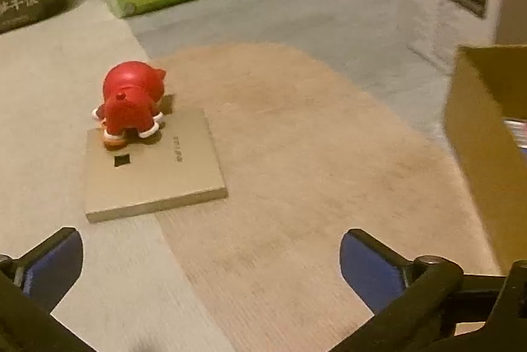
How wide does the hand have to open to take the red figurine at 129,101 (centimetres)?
Something like 4.2 cm.
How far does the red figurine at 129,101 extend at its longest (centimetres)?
Approximately 6.3 cm.
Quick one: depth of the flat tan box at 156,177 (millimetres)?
About 282 mm.
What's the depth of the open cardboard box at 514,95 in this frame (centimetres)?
That's 27.2 cm.
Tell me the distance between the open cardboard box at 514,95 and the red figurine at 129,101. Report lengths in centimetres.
roughly 27.4 cm
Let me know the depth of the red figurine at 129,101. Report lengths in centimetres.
It's roughly 29.5 cm from the lens.
